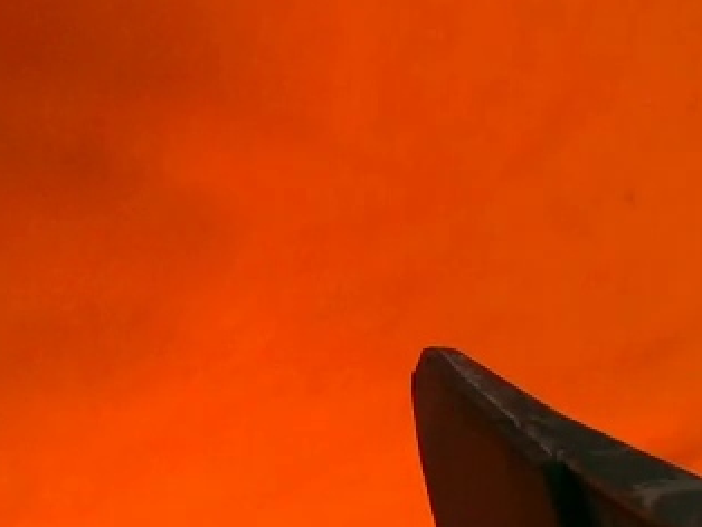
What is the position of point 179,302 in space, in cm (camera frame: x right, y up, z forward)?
(-4.2, -1.0, 21.4)

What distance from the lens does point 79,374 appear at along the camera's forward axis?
0.207m

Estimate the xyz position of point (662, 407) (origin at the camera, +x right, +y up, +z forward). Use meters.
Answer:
(0.105, -0.049, 0.320)

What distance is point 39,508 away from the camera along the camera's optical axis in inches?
8.59

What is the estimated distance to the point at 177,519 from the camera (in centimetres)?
24.2

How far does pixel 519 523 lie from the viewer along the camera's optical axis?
105 millimetres

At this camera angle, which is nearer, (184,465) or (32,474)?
(32,474)

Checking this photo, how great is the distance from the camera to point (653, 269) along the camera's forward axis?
0.287m

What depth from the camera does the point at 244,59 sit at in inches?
7.71

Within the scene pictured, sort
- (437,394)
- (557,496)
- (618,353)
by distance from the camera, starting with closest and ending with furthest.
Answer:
1. (557,496)
2. (437,394)
3. (618,353)

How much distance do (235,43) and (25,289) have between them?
2.88 inches

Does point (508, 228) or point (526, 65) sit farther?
point (508, 228)

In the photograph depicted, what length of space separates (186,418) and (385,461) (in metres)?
0.070

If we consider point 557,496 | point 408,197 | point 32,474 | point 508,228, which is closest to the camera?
point 557,496

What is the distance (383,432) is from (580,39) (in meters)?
0.121

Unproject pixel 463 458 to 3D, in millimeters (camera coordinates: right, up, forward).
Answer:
(15, -27, 125)

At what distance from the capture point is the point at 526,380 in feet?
0.928

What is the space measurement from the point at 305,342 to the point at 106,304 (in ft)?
0.188

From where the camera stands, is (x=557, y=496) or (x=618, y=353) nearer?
(x=557, y=496)

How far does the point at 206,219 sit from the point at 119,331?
3.5 centimetres

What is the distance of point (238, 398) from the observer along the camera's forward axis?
0.233m

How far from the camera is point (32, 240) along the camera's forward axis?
0.189 meters

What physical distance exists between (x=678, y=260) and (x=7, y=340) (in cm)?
20.4
